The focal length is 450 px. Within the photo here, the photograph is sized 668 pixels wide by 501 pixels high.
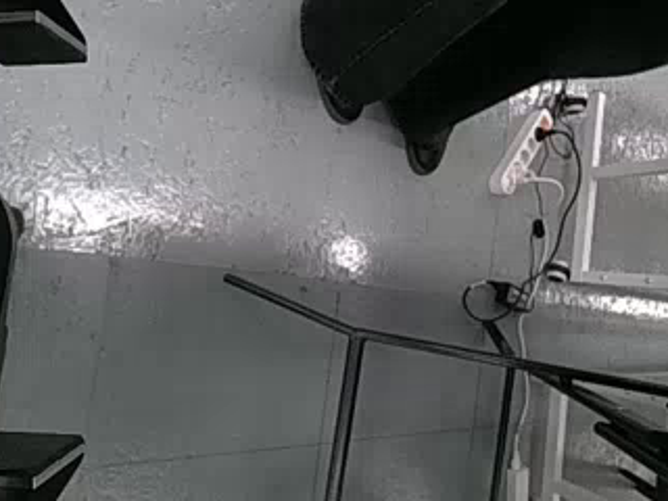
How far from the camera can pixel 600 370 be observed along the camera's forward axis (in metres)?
1.37

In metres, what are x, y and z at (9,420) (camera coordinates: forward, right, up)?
(0.568, -0.423, -0.222)

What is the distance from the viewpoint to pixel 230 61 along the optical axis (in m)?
0.72

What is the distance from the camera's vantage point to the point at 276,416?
2.566ft

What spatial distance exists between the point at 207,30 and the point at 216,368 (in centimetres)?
53.8

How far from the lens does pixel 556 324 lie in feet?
4.05

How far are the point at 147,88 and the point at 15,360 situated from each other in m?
0.42

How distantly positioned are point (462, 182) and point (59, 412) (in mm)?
873

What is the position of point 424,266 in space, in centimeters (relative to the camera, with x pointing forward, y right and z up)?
(96.7, 19.1, -3.3)

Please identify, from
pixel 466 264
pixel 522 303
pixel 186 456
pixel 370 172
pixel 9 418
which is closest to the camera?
pixel 9 418

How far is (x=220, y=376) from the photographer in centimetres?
72.4

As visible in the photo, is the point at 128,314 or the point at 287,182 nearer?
the point at 128,314

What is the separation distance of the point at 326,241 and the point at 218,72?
1.114 ft

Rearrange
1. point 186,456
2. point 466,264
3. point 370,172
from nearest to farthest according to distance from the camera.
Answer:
point 186,456 → point 370,172 → point 466,264

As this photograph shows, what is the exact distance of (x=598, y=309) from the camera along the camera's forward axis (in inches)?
53.30

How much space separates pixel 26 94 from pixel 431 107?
0.62 meters

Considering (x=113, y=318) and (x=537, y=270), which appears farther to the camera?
(x=537, y=270)

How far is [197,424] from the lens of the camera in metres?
0.70

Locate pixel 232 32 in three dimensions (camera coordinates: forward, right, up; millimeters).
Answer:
(722, -164, 355)

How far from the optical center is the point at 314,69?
80.1 centimetres

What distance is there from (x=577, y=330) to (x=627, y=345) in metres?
0.30

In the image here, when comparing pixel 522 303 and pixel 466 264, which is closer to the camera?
pixel 466 264

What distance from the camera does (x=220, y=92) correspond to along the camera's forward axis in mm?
713
